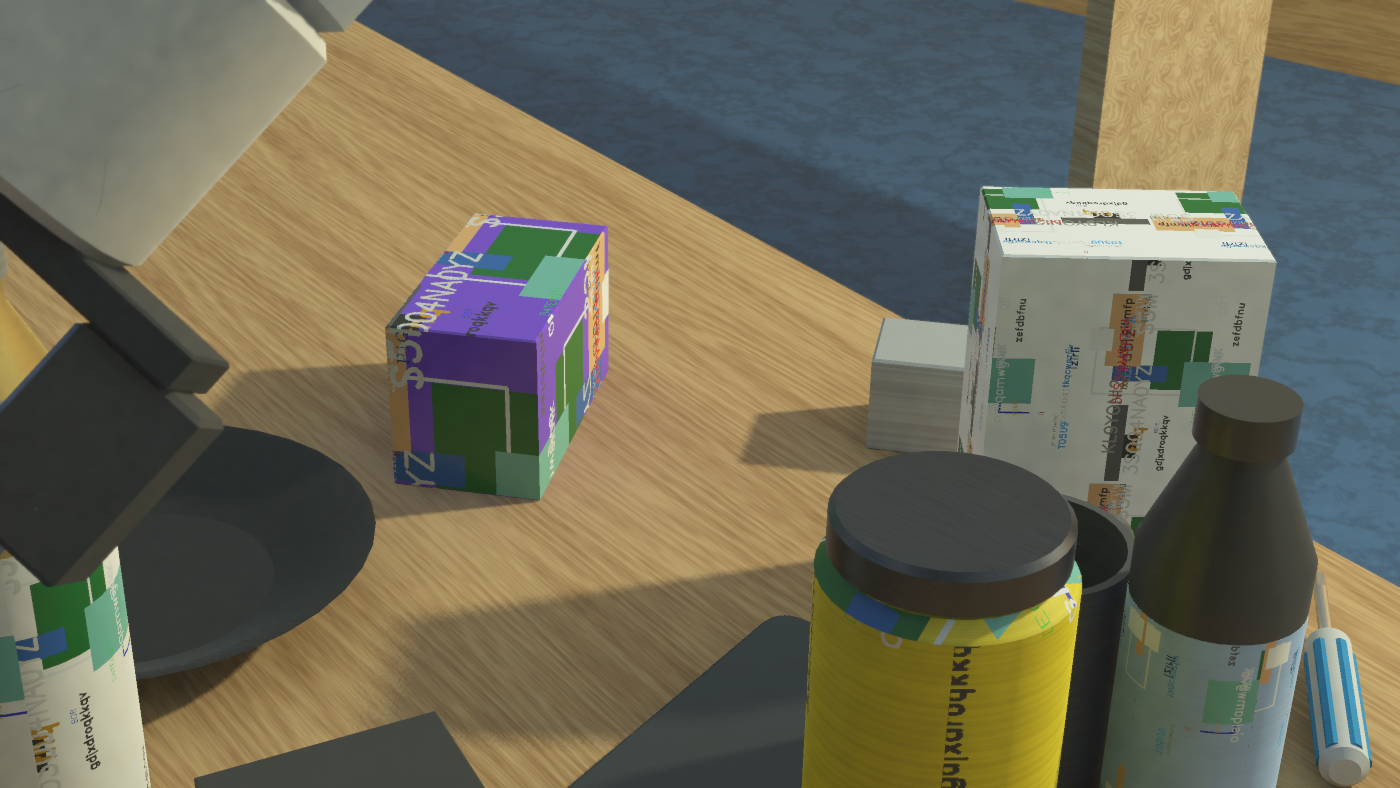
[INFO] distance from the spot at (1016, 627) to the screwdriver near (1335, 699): 8.9in
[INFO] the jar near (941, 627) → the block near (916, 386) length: 13.8in
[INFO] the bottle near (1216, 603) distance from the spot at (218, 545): 16.2in
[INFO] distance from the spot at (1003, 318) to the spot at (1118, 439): 2.6in
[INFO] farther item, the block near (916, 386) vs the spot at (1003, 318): the block near (916, 386)
